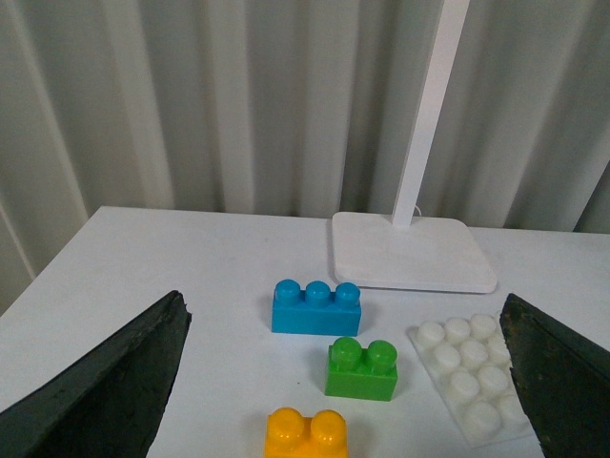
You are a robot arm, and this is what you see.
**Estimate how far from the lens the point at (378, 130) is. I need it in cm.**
approximately 62.7 centimetres

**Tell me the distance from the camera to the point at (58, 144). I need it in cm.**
approximately 61.3 centimetres

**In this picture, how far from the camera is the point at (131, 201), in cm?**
approximately 69.3 centimetres

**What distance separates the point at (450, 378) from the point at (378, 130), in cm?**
approximately 40.4 centimetres

